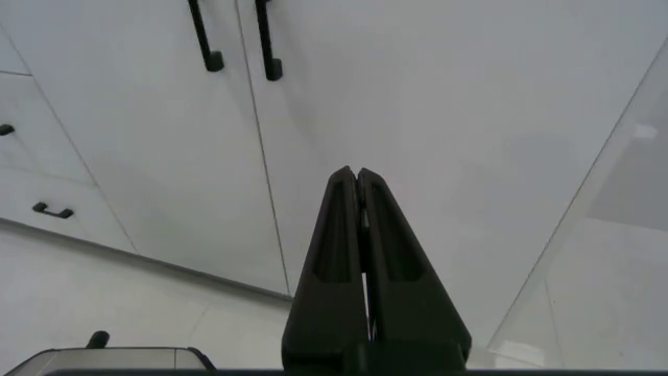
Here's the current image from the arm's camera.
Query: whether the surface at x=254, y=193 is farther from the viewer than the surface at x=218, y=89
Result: yes
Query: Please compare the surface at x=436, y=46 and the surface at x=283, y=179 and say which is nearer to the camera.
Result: the surface at x=436, y=46
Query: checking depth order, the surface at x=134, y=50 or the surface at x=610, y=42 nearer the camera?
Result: the surface at x=610, y=42
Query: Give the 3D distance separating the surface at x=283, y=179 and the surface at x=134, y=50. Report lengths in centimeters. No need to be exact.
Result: about 26 cm
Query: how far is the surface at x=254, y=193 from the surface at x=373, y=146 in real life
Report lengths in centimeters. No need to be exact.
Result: about 22 cm
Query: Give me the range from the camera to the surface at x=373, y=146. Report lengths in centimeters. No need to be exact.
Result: about 41 cm
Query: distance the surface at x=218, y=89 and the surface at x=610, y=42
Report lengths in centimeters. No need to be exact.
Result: about 41 cm
